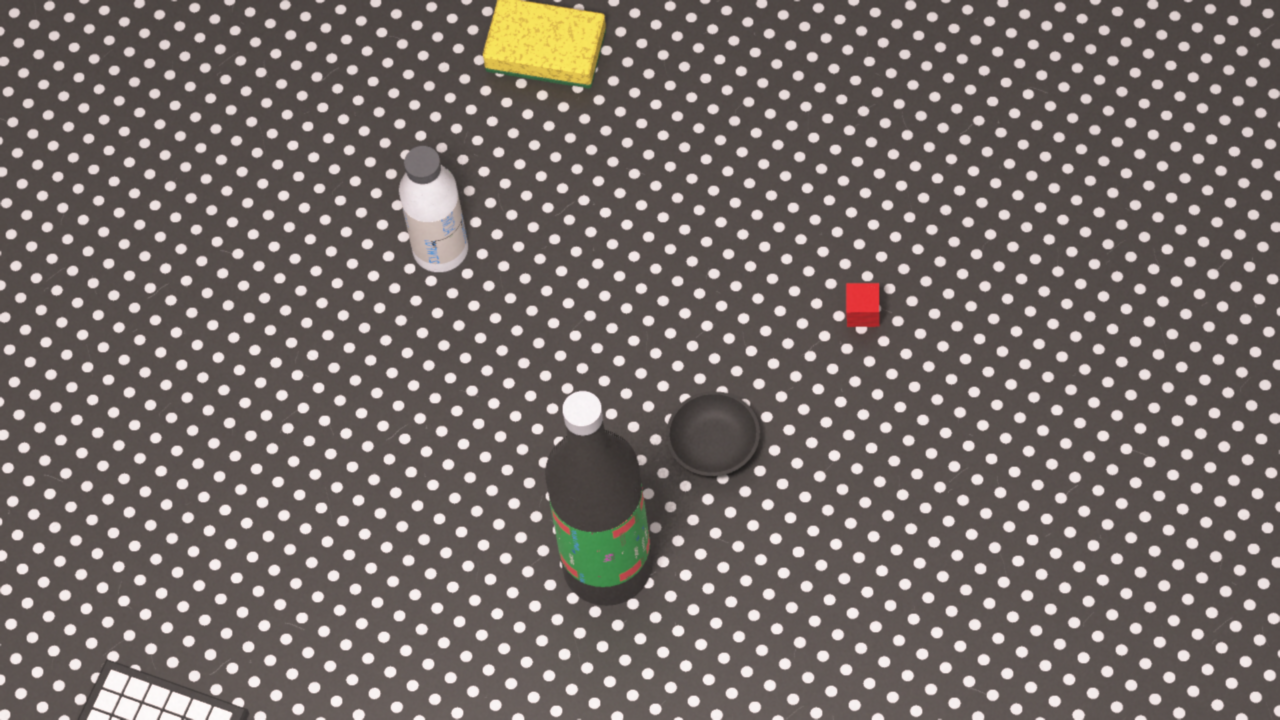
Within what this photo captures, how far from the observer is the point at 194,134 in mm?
3843

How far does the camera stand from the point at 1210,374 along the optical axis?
144.82 inches

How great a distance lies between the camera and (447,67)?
3.86 metres

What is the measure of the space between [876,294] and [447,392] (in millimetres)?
378

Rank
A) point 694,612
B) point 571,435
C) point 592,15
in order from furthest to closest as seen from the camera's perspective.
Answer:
point 592,15, point 694,612, point 571,435

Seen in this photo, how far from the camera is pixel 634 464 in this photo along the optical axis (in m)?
3.46

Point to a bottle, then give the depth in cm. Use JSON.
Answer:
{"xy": [432, 211], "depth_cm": 367.0}

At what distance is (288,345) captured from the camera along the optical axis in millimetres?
3743

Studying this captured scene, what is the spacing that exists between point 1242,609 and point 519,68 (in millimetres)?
807

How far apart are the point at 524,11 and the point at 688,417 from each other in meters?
0.42

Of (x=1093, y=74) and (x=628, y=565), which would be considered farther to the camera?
(x=1093, y=74)

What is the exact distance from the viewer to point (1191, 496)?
362.9 centimetres

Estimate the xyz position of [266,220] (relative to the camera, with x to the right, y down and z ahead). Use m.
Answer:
(-0.329, -0.123, 3.800)

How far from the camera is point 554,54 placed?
3.83m

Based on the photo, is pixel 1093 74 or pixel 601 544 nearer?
pixel 601 544

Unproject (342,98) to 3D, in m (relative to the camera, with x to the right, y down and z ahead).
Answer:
(-0.266, -0.234, 3.851)

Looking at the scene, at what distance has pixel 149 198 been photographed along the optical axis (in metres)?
3.82

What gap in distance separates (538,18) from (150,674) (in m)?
0.69

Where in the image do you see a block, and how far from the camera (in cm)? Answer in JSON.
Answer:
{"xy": [862, 304], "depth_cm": 369.7}
